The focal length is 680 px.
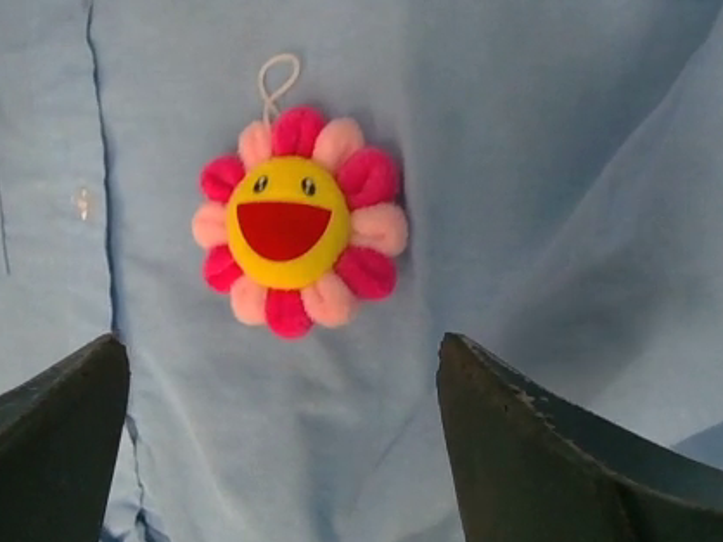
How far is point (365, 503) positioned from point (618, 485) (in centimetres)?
14.7

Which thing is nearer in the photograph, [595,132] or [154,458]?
[595,132]

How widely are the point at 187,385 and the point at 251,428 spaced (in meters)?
0.030

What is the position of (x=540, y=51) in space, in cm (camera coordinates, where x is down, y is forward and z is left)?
(-5.8, 18.1, -4.7)

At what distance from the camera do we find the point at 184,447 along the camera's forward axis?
25.1 centimetres

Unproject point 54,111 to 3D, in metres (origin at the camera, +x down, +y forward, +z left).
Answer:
(-0.059, 0.240, 0.114)

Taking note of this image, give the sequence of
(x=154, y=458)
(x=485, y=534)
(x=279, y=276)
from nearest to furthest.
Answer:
1. (x=485, y=534)
2. (x=279, y=276)
3. (x=154, y=458)

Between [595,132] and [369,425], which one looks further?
[369,425]

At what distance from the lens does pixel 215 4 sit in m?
0.209

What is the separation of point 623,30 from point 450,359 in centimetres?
9.7

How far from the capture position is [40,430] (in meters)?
0.092

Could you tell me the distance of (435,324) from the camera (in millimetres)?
209

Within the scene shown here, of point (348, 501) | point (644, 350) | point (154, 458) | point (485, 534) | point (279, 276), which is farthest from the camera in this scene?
point (154, 458)

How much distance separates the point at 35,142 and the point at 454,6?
0.164 m

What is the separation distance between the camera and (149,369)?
0.830 feet

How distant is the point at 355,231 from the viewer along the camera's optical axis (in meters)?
0.199

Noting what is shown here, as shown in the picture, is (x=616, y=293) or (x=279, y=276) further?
(x=279, y=276)

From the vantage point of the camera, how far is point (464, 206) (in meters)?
0.198

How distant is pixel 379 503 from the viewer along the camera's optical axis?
0.207 meters

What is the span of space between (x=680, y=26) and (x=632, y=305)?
0.069m

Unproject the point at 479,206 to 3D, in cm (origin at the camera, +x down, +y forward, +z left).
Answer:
(-1.8, 19.6, -3.3)

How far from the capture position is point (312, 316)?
0.204 meters

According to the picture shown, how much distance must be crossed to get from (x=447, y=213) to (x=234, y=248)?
6.6cm
